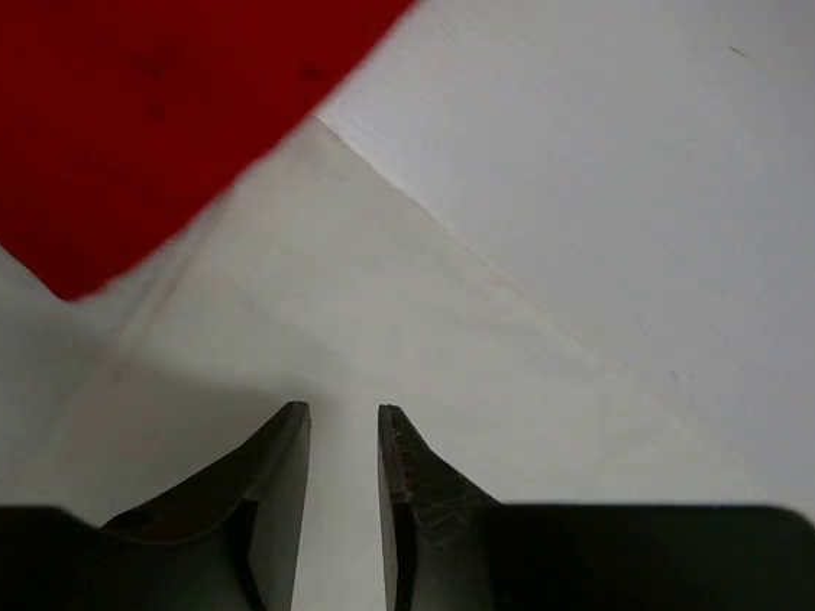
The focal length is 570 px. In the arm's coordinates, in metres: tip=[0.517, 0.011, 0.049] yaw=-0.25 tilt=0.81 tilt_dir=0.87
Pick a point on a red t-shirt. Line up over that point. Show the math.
Red t-shirt: pixel (129, 118)
Going straight down, the gripper lands at: (303, 389)
Gap right in the picture: about -0.047 m
Gap up in the picture: about 0.071 m
Picture right, in the arm's axes = (cos(yaw), sin(yaw)) = (cos(-0.25), sin(-0.25)) = (0.969, -0.247)
Picture up, in the arm's axes = (-sin(yaw), cos(yaw)) = (0.247, 0.969)
Move = gap right * picture right + gap up * picture up = -0.047 * (0.969, -0.247) + 0.071 * (0.247, 0.969) = (-0.028, 0.080) m
Target = tip + move = (0.517, 0.011) + (-0.028, 0.080) = (0.489, 0.091) m
Length of the move = sqrt((-0.028)^2 + 0.080^2) = 0.085 m
Already lined up (within 0.02 m)? 0.085 >= 0.02, so no
